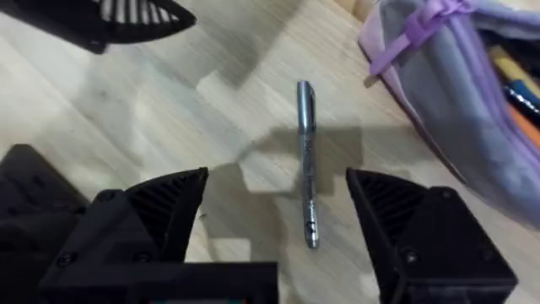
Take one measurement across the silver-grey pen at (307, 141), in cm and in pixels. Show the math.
Physical span ≈ 14.2 cm
Edges: (305, 81), (312, 248)
Span in the image = √((312 − 305)² + (248 − 81)²) = 167 px
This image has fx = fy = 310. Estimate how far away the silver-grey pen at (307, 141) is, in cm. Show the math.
Distance = focal length × physical span / span in the image = 310 × 14.2 / 167 = 26.4 cm
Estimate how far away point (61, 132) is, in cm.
30.5
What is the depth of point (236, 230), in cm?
28.2
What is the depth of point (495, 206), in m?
0.250
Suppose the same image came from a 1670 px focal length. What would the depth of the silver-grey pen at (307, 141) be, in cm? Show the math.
Distance = focal length × physical span / span in the image = 1670 × 14.2 / 167 = 142.0 cm
